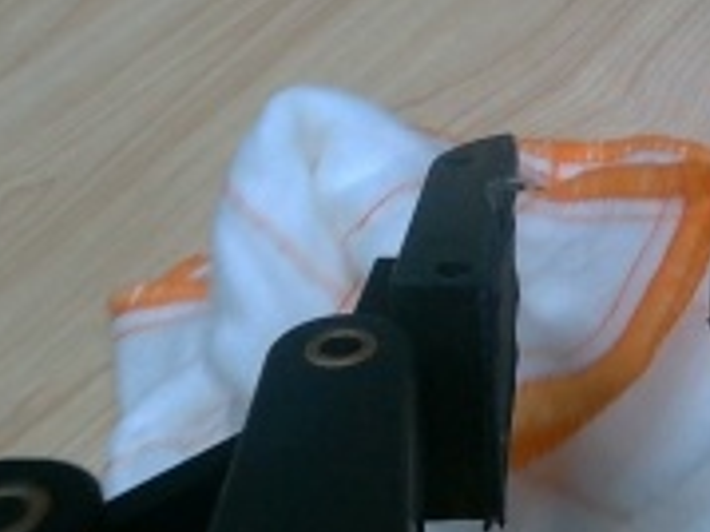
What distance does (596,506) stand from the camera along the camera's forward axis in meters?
0.151

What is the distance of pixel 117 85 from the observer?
0.268 meters

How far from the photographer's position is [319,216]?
0.151 meters

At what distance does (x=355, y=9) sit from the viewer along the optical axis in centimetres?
25.3

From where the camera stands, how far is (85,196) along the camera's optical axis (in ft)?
0.822

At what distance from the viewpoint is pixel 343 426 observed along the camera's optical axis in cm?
6.6

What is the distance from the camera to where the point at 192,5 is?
0.276 m

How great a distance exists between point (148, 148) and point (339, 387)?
194 millimetres

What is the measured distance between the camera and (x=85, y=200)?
0.250 meters

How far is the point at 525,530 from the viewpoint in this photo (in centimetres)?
15.4

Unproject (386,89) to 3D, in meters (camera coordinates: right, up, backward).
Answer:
(0.009, 0.048, -0.235)

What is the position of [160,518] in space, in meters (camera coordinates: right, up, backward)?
(-0.013, -0.018, -0.068)

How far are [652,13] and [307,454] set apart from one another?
194 millimetres

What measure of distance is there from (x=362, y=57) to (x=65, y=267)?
0.310 feet

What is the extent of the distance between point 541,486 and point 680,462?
0.98 inches

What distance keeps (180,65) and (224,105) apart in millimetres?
24

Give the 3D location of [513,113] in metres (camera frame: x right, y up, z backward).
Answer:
(0.041, 0.039, -0.218)

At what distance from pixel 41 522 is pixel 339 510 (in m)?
0.020
